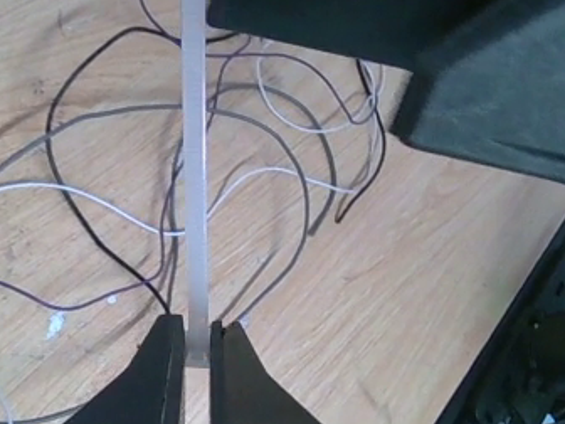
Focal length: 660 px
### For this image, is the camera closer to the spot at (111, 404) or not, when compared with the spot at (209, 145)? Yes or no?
yes

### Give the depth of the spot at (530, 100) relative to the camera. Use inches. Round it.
4

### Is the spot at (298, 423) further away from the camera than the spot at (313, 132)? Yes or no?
no

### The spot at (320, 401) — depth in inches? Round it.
17

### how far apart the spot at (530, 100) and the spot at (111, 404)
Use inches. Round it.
3

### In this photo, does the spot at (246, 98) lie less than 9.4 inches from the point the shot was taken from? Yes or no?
no

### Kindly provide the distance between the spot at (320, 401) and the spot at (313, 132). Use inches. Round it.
7

